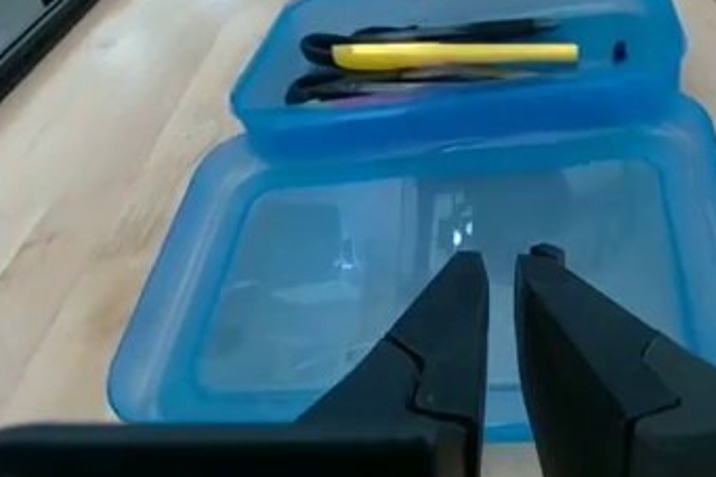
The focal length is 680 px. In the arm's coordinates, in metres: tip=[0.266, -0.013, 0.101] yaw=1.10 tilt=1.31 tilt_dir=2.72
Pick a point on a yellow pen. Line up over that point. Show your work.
Yellow pen: pixel (454, 51)
Going straight down, the gripper lands: below the picture
Error right in the picture ≈ -0.013 m
Error up in the picture ≈ 0.248 m
Picture right, in the arm's axes = (cos(yaw), sin(yaw)) = (cos(1.10), sin(1.10)) = (0.454, 0.891)
Picture up, in the arm's axes = (-sin(yaw), cos(yaw)) = (-0.891, 0.454)
Move = error right × picture right + error up × picture up = -0.013 × (0.454, 0.891) + 0.248 × (-0.891, 0.454) = (-0.227, 0.101) m
Goal = tip + move = (0.266, -0.013) + (-0.227, 0.101) = (0.039, 0.088) m
Distance to move = √((-0.227)² + 0.101²) = 0.248 m
Already lined up (within 0.02 m)? 0.248 ≥ 0.02, so no
